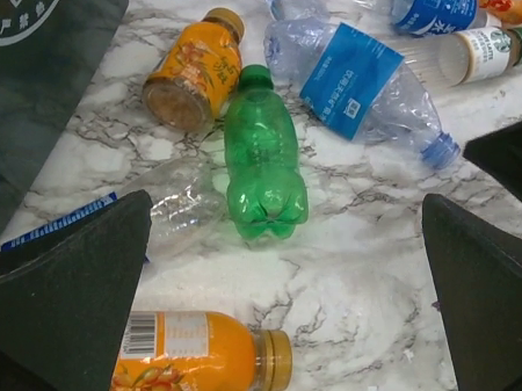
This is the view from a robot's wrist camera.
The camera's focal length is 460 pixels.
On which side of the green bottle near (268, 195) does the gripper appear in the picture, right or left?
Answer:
right
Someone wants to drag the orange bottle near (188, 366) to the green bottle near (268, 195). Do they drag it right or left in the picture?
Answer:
right
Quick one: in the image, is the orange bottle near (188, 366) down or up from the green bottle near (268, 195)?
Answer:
down
